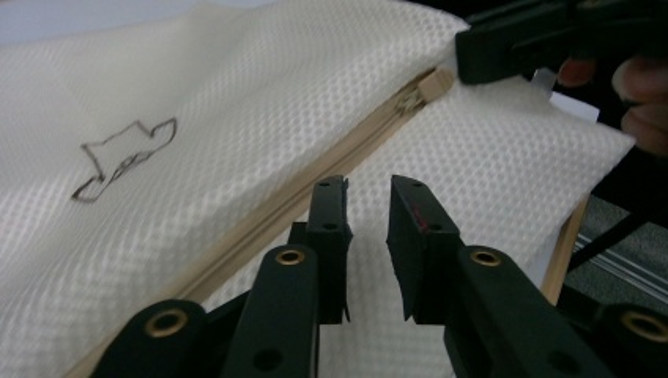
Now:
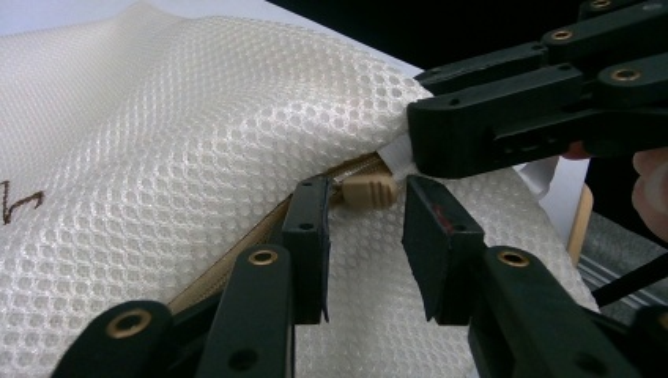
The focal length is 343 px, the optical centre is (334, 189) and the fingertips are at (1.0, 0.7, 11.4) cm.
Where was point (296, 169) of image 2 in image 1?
[374, 93]
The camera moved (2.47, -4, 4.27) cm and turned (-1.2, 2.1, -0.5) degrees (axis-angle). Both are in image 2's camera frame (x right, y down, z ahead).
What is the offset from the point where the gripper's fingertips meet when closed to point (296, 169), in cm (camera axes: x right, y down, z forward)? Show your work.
Match in image 1: (374, 93)
Lens distortion: small
Corrected for the turn = (374, 93) rotated by (1.2, -2.1, 0.5) degrees = (362, 86)
Parallax in y = 86 - 169 = -83 px
Pixels from centre = 86 - 189 = -103 px
Depth = (focal length * move down - pixels from centre * move ahead) / parallax = (343 * (-4) - (-103) * 4.27) / (-83) = (-1372 - (-439.81)) / (-83) = -932.19 / (-83) = 11.2 cm
Right of the camera = (x - centre x) * depth / focal length = (296 - 334) * 11.2 / 343 = -1.2 cm
Down from the camera = (y - centre y) * depth / focal length = (169 - 189) * 11.2 / 343 = -0.7 cm
From the fingertips = (right, down, depth) - fingertips = (-1.2, -0.7, 11.2) - (1.0, 0.7, 11.4) = (-2.2, -1.4, -0.2) cm
Between the fingers? maybe
